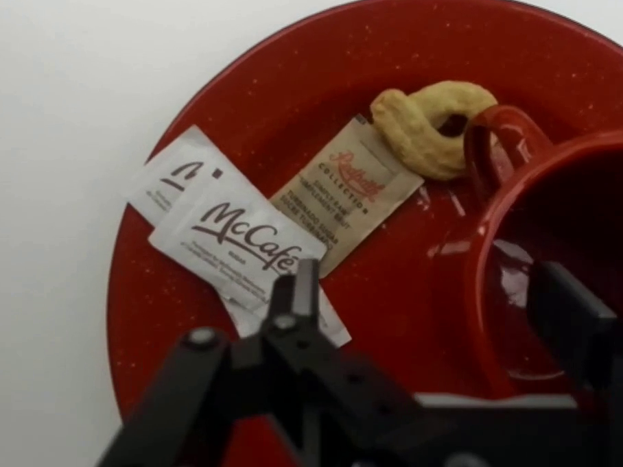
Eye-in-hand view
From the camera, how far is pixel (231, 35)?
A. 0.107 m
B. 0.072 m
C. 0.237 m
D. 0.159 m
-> C
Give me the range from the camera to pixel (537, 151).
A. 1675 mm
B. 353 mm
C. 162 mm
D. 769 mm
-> C
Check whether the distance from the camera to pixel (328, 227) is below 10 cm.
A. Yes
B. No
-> B
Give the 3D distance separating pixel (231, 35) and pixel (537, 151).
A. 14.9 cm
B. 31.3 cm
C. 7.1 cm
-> A
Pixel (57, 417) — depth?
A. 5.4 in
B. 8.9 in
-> B
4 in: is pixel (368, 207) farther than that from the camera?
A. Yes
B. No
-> A
